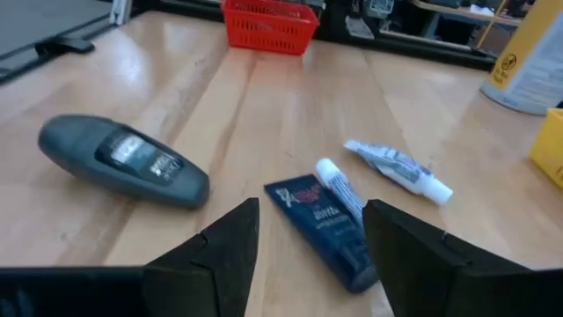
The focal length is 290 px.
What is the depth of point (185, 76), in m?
0.355
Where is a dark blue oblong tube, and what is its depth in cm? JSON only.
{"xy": [325, 230], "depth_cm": 17.7}
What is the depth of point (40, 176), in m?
0.201
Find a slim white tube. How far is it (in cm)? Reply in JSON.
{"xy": [398, 170], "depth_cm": 24.8}
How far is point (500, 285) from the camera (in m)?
0.047
